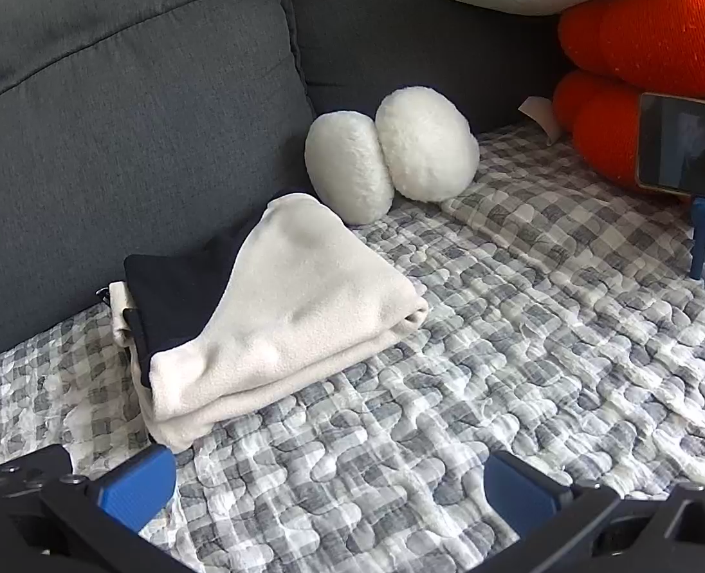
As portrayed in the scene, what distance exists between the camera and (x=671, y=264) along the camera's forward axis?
31.0 centimetres

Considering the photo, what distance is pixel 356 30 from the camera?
50.0cm

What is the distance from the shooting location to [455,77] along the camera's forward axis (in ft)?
1.703

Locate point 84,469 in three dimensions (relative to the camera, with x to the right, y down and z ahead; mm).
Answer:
(-186, 123, 277)

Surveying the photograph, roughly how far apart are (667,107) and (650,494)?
10.89 inches

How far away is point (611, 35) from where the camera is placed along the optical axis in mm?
354

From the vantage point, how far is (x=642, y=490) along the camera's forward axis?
0.191m

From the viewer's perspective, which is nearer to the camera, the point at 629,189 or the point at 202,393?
the point at 202,393

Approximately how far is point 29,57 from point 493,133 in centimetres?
54.9

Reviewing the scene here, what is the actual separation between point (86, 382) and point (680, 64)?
1.889 feet

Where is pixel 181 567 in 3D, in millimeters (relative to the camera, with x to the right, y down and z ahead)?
(-24, 40, 57)

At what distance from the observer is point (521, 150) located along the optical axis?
50.8 cm

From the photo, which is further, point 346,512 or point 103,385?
point 103,385

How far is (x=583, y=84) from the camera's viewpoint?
1.501 ft

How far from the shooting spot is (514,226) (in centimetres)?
38.2

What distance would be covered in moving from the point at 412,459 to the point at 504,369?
83 mm

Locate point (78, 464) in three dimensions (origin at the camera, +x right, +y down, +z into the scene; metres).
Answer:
(-0.196, 0.123, 0.283)

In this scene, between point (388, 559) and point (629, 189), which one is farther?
point (629, 189)

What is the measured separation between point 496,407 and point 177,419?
187 millimetres

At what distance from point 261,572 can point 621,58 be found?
1.576ft

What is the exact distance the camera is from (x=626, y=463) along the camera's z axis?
207 millimetres

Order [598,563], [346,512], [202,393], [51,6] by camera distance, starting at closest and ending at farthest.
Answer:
[598,563]
[346,512]
[202,393]
[51,6]

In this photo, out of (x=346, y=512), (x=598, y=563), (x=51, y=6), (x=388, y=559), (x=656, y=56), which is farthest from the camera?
(x=51, y=6)
